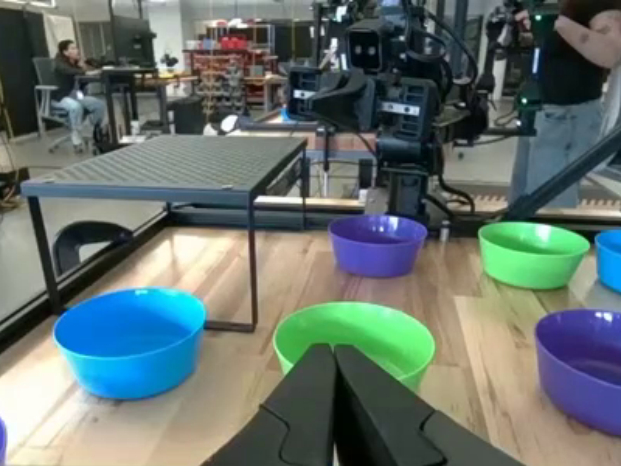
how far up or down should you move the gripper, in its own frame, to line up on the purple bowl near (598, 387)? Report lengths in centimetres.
Move 11.9cm down.
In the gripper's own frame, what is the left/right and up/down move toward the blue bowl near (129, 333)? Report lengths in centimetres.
Go 16.0cm left and 14.1cm down.
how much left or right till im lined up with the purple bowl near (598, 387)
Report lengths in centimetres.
About 18.8cm right.
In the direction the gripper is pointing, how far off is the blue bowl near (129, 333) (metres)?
0.314m ahead.
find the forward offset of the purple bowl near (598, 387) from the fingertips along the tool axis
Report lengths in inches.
It's 7.4in.
